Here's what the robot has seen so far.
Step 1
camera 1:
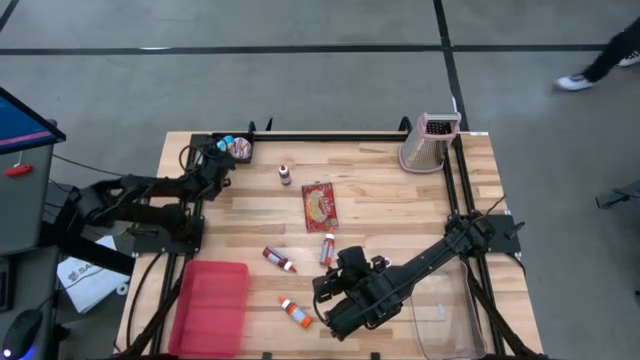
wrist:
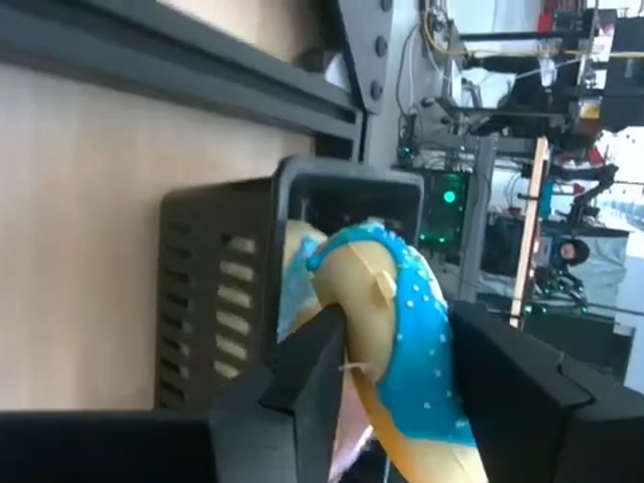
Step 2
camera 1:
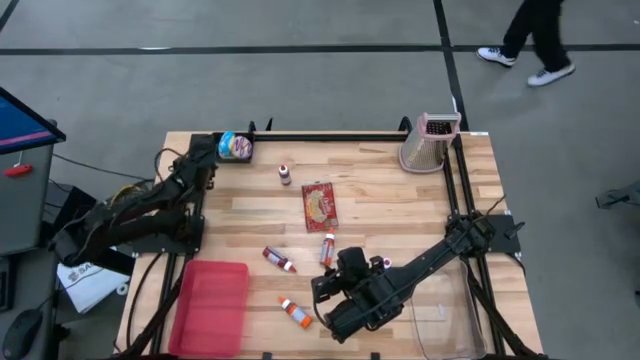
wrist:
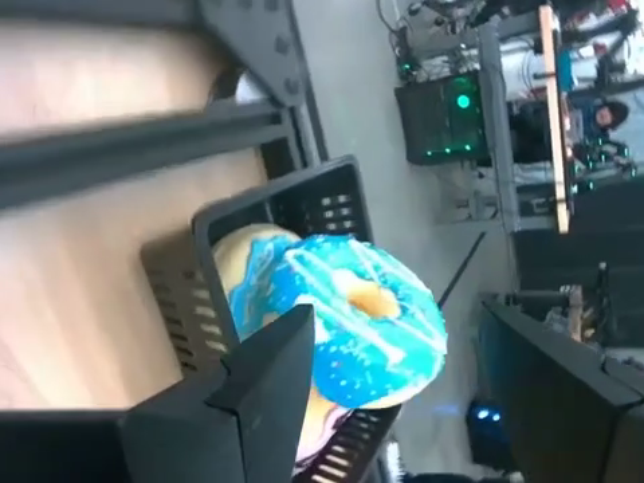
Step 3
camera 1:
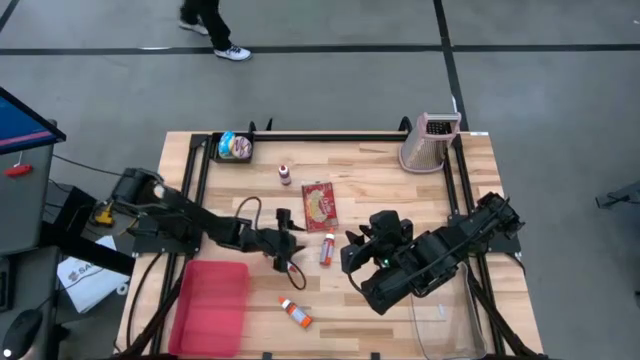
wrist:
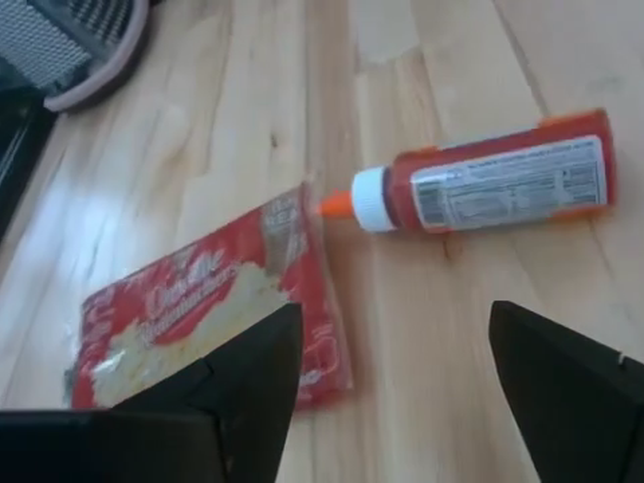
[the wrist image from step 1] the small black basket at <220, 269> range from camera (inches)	4.8
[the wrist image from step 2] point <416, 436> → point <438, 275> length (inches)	41.4
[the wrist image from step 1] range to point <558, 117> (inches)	101.1
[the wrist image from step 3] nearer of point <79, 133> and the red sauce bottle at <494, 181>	red sauce bottle at <494, 181>
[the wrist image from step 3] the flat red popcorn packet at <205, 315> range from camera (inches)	8.3
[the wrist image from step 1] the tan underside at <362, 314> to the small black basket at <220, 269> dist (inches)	1.8
